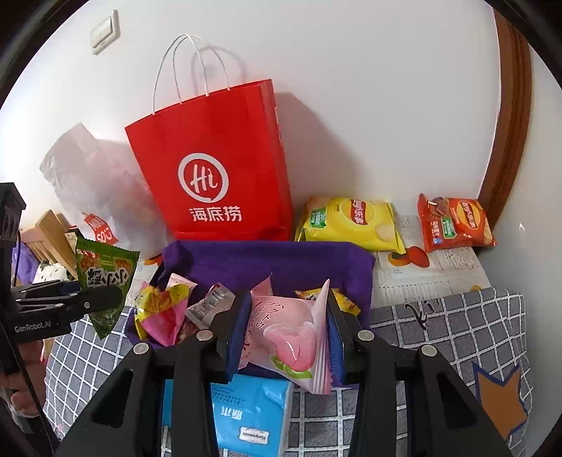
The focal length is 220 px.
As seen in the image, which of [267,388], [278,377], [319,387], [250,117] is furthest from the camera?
[250,117]

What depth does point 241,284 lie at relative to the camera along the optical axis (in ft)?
1.09

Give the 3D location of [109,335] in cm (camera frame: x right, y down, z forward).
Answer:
(-30.9, 17.1, 26.0)

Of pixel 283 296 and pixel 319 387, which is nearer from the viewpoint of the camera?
pixel 319 387

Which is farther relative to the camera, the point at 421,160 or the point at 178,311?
the point at 421,160

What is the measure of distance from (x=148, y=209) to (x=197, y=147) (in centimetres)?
19.6

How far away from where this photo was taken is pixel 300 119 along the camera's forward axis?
1.053ft

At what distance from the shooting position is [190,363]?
0.06m

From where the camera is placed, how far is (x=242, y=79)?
274 mm

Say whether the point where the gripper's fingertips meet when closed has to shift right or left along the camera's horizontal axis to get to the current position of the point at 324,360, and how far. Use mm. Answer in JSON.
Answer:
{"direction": "right", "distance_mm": 18}

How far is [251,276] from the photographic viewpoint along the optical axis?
0.34 metres

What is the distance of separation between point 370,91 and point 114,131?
513mm

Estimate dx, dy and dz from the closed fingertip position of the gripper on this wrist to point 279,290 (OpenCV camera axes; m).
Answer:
(-0.009, 0.040, 0.186)

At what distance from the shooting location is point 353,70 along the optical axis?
0.816 feet

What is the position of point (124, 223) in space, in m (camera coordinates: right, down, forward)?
(-0.302, -0.029, 0.326)

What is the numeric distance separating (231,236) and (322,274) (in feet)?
0.54

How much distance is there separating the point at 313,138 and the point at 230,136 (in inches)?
6.30

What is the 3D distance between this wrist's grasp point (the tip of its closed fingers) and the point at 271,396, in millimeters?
113

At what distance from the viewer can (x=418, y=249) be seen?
34.8 cm

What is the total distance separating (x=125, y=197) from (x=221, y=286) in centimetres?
25.5

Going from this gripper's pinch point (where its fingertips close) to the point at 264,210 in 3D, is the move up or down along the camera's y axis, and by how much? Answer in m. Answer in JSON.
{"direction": "up", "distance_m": 0.078}

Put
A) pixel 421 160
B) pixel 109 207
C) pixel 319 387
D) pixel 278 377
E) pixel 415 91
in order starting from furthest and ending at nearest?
pixel 421 160, pixel 109 207, pixel 415 91, pixel 278 377, pixel 319 387

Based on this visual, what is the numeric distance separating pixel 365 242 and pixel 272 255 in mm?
153

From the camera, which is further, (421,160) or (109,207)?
(421,160)

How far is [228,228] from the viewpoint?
1.153 ft

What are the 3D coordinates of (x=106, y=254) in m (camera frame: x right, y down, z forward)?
(-0.146, 0.013, 0.133)

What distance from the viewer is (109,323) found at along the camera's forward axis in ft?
0.42
